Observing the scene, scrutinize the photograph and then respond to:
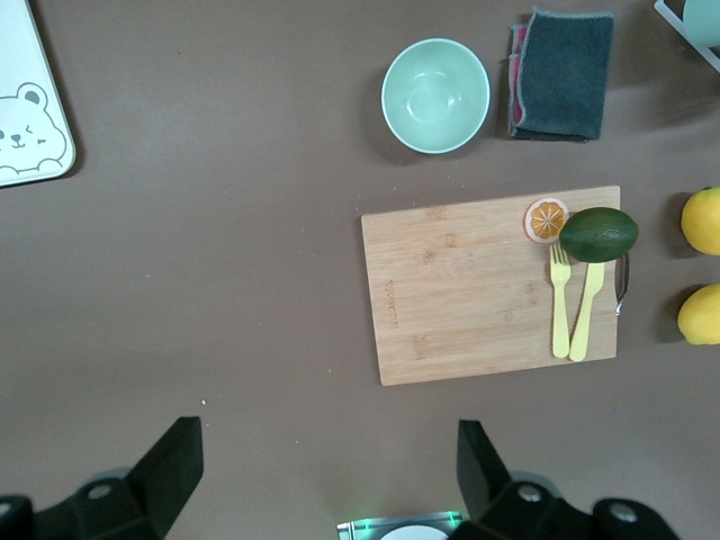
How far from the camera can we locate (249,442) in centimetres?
64.2

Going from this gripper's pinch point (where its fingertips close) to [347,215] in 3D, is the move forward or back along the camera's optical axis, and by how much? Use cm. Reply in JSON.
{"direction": "forward", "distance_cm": 40.3}

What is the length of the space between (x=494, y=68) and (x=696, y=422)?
0.59m

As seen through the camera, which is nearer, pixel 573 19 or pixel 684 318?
pixel 573 19

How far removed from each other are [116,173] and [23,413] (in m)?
0.38

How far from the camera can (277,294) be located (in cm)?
59.0

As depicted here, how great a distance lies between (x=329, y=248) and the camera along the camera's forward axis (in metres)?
0.58

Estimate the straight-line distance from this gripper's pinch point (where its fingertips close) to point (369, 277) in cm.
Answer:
41.3

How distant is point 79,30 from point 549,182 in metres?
0.60

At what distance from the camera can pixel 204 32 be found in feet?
1.69

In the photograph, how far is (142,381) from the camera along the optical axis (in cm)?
61.7

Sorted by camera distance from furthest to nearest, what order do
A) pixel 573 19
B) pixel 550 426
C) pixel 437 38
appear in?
pixel 550 426 → pixel 573 19 → pixel 437 38

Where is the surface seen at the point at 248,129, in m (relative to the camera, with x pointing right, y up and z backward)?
(-0.143, 0.177, -0.541)

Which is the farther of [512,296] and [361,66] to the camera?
[512,296]

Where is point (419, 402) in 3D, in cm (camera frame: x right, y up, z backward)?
(8.1, -18.8, -62.8)

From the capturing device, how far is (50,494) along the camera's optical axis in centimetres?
65.6

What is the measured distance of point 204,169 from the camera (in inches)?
21.73

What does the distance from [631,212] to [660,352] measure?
21.1 cm

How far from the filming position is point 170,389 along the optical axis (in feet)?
2.04

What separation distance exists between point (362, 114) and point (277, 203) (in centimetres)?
15.5

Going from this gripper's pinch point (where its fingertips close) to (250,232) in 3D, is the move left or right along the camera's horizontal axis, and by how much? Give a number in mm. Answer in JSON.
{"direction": "left", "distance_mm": 137}

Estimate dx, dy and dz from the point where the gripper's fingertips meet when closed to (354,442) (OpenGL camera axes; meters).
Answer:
(-0.001, -0.193, -0.479)

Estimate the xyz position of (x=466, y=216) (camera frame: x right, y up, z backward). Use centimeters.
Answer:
(13.2, 7.0, -55.5)

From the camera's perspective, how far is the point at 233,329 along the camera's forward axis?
23.66 inches

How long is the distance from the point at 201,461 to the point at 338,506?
0.59 meters

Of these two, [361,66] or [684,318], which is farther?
[684,318]

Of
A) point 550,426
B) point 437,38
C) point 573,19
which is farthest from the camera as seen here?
point 550,426
